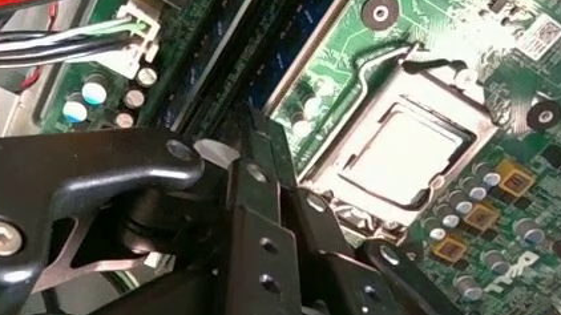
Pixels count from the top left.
What's the processor socket near (400, 148)'s width?
A: 33 mm
B: 91 mm
C: 20 mm
D: 55 mm
Answer: D: 55 mm
Looking at this photo, what's the depth of the processor socket near (400, 148)?
A: 187 mm
B: 306 mm
C: 114 mm
D: 503 mm
Answer: A: 187 mm
